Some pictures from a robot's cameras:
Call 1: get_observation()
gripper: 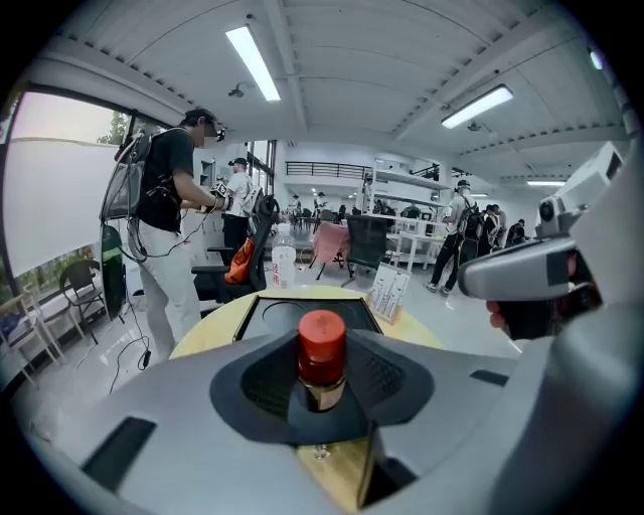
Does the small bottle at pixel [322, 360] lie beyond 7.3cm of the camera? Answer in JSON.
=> {"estimate": true}
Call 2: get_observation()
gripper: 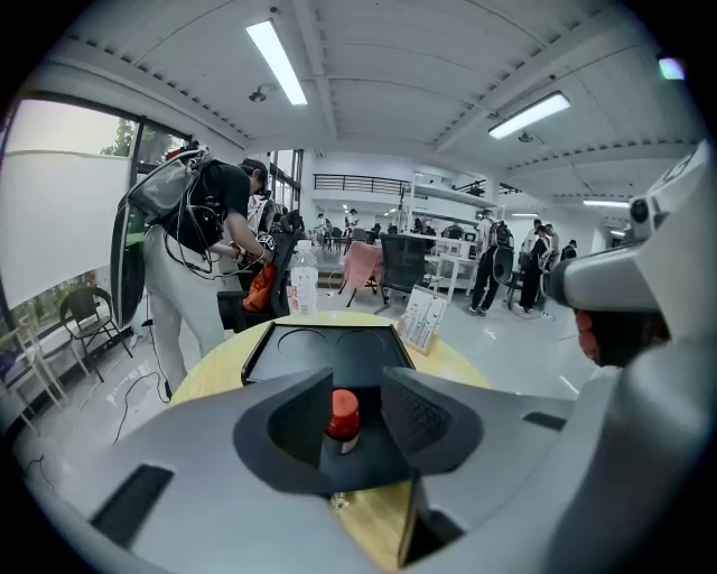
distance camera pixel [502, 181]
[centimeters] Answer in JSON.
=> {"estimate_cm": 272.0}
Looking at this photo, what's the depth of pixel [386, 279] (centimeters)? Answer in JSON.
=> {"estimate_cm": 193.6}
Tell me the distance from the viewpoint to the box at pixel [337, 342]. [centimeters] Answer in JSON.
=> {"estimate_cm": 28.7}
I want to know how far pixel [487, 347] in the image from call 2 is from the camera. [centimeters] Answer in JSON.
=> {"estimate_cm": 161.5}
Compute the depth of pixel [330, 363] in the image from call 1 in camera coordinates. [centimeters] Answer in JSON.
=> {"estimate_cm": 10.1}
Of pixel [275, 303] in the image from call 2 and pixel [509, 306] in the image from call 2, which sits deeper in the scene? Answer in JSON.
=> {"estimate": "pixel [509, 306] in the image from call 2"}
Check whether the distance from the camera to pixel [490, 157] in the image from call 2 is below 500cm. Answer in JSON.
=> {"estimate": true}
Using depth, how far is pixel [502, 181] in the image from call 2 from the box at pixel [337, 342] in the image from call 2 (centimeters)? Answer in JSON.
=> {"estimate_cm": 473.7}
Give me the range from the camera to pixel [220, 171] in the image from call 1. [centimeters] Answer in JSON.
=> {"estimate_cm": 214.1}
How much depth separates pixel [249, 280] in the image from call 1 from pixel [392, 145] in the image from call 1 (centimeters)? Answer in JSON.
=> {"estimate_cm": 170.9}
